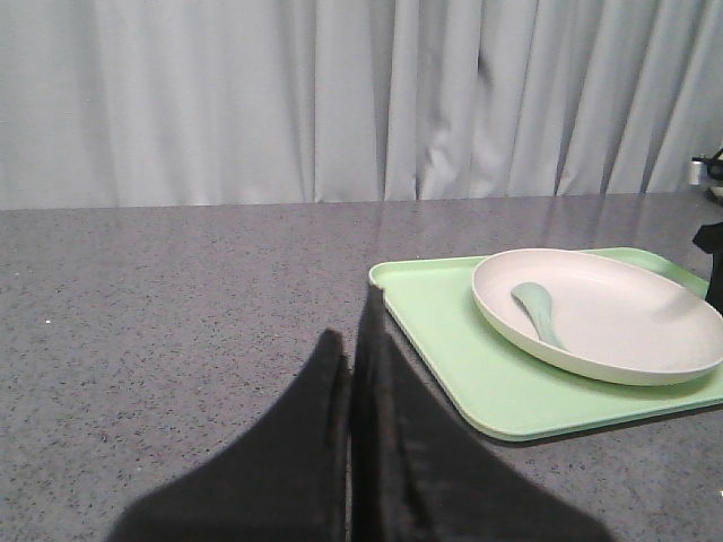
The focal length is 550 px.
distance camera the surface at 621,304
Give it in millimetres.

The depth is 572 millimetres.

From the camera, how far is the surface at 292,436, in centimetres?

Looks like 7.5 centimetres.

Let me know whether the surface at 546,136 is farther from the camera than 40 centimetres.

Yes

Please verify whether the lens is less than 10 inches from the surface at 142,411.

No

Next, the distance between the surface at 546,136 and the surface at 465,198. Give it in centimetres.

I get 16.6 centimetres.

